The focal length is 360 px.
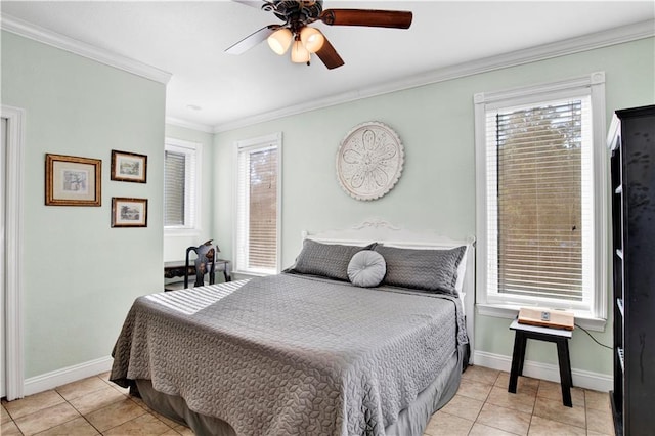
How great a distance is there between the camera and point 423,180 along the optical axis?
3420 millimetres

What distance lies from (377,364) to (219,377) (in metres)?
0.78

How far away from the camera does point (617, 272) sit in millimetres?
2254

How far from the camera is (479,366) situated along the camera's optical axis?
3088 millimetres

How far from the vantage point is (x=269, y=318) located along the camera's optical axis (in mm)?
2096

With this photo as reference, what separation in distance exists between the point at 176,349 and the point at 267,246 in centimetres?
271

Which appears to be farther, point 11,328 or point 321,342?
point 11,328

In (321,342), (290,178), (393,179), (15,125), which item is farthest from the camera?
(290,178)

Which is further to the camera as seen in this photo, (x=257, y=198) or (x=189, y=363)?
(x=257, y=198)

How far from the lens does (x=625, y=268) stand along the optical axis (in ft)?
5.67

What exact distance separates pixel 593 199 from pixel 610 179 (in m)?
0.17

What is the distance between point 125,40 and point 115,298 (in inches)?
84.3

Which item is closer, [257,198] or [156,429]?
[156,429]

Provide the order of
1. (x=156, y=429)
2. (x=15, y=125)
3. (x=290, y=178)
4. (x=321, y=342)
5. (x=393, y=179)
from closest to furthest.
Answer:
(x=321, y=342), (x=156, y=429), (x=15, y=125), (x=393, y=179), (x=290, y=178)

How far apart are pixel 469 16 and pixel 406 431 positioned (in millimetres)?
2612

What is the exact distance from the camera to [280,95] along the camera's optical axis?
157 inches

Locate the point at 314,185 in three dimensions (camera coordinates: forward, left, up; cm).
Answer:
(420, 15, 38)

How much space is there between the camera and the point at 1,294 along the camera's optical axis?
2506mm

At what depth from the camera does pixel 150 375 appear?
89.3 inches

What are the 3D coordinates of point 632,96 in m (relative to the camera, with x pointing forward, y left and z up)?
(2.55, -2.18, 0.87)

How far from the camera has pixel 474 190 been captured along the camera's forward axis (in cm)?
314

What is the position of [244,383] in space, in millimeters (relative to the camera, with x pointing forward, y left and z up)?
(1647, 384, -760)

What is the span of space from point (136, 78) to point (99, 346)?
238 cm
